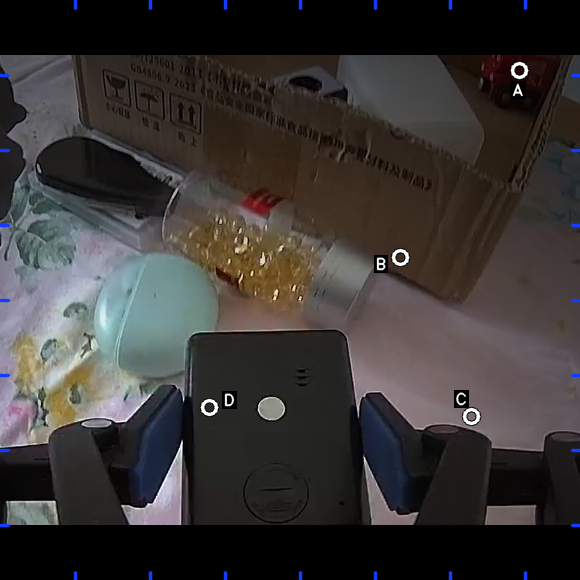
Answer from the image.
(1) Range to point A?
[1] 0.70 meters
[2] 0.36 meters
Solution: [2]
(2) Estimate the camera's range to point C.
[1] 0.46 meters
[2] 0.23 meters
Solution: [2]
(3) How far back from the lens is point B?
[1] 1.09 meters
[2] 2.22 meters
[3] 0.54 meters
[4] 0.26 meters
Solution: [4]
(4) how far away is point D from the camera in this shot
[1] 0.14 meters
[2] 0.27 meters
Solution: [1]
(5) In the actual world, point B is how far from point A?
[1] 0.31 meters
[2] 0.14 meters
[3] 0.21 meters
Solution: [3]
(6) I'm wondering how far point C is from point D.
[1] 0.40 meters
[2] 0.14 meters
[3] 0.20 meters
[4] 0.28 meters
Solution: [2]
